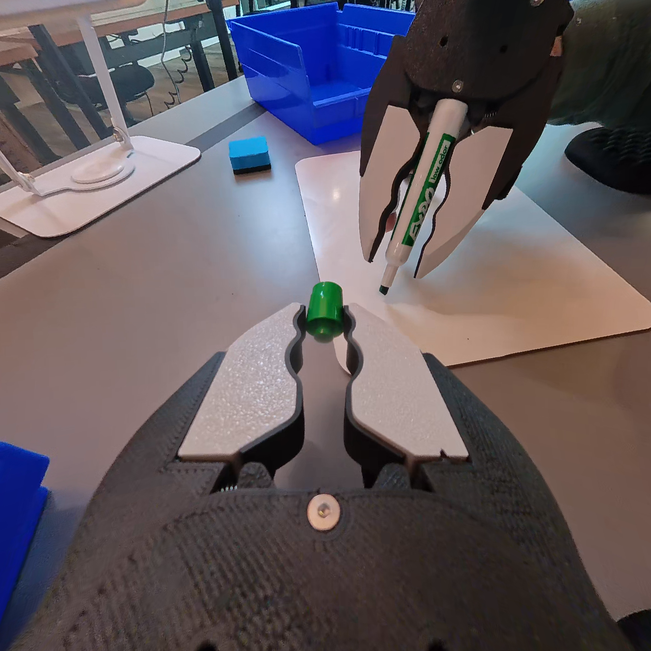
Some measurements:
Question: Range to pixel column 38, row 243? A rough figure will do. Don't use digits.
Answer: Twenty-eight centimetres

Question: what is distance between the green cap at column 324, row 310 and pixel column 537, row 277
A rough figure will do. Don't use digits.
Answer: Twenty centimetres

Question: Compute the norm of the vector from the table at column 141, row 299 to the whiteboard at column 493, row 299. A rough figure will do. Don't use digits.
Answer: Twenty-nine centimetres

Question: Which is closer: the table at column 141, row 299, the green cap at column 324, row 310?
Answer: The green cap

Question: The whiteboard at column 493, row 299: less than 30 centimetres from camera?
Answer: Yes

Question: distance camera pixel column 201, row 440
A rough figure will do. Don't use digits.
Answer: Seven centimetres

